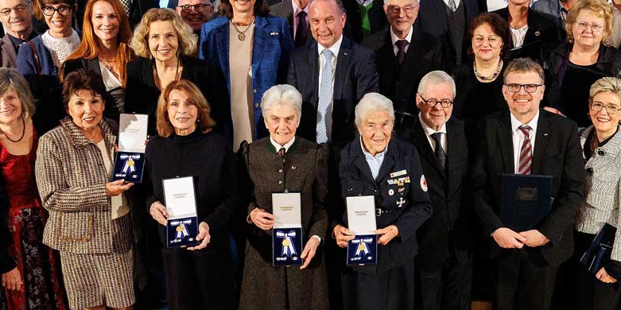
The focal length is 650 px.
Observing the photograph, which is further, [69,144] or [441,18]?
[441,18]

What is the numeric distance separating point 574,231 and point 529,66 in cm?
86

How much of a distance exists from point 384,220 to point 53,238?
1432mm

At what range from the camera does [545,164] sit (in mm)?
2962

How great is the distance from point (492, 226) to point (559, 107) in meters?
0.87

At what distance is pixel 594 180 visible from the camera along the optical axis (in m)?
3.01

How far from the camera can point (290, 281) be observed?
2.99 m

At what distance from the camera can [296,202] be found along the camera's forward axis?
2.75 m

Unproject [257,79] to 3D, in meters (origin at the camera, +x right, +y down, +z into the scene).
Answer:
(-0.28, -0.41, 3.58)

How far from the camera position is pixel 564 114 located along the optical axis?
350 cm

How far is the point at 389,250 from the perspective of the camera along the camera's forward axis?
114 inches

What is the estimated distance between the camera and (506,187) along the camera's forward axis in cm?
290

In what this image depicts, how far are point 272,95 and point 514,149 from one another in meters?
1.15

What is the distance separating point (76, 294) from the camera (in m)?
2.97

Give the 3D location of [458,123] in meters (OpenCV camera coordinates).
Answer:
(0.68, -0.15, 2.98)

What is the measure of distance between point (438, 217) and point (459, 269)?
0.34m

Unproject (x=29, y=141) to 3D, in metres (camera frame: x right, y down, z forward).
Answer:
(-1.20, -0.06, 2.84)

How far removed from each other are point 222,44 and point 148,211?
3.53 ft

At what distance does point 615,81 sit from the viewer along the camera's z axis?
2.90m
